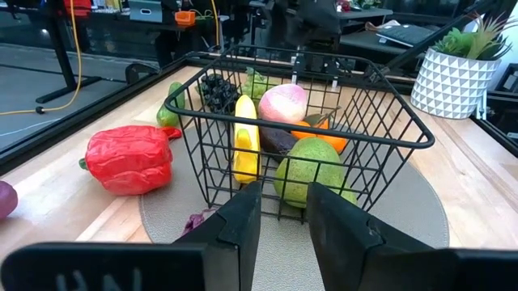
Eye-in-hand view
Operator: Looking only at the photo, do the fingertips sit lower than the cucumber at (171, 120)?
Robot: Yes.
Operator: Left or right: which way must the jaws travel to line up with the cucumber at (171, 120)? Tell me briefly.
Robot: Left, judging by the image.
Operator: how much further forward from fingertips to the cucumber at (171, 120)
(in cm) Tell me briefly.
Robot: Around 32.3 cm forward.
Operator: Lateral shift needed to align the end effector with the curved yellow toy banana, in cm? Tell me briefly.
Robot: About 2.6 cm to the left, I think.
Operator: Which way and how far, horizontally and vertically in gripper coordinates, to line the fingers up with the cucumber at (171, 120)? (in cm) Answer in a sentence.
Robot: Shift 15.9 cm to the left and 4.9 cm down.
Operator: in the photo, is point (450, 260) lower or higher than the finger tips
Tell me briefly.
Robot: In the photo, point (450, 260) appears lower than the finger tips.
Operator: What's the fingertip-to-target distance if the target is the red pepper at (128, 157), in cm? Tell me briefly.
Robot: About 22.6 cm straight-line.
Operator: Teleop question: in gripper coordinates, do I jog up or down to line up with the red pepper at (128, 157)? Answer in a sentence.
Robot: Go down.
